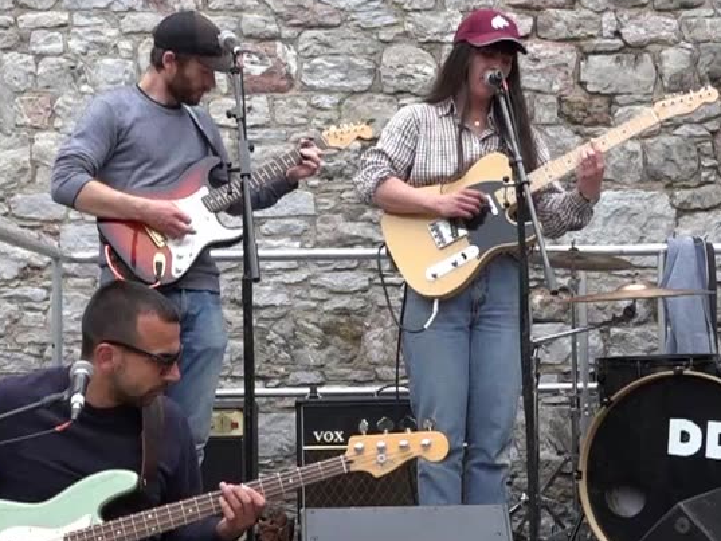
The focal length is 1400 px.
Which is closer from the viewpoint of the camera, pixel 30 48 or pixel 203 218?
pixel 203 218

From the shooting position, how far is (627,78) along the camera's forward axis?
618 cm

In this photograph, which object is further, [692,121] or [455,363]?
[692,121]

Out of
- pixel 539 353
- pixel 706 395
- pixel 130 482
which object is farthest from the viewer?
pixel 539 353

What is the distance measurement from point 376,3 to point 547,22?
29.6 inches

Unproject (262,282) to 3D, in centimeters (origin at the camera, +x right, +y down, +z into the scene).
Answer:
(-44, 6, 628)

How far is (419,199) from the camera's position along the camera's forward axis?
4.15m

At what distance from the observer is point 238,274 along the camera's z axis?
6.02 meters

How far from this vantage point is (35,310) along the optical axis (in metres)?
6.12

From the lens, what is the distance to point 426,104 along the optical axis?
4.34 metres

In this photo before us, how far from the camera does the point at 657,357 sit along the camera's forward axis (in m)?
4.33

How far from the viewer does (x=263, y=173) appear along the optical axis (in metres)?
4.24

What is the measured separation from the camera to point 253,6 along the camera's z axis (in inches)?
244

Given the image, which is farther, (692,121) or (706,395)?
(692,121)

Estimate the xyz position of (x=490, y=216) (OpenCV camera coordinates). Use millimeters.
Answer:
(385, -158, 4150)

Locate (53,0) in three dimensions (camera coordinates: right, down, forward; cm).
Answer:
(-133, -117, 619)

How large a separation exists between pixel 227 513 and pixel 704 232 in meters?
3.50

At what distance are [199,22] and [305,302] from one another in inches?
88.1

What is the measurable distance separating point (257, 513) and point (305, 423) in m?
1.89

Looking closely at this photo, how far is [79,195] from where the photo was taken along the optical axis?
4.02 m

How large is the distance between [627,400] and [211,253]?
1.31 m

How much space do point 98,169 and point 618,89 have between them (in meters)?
2.83

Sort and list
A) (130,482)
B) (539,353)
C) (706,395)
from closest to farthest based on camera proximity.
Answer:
(130,482) < (706,395) < (539,353)
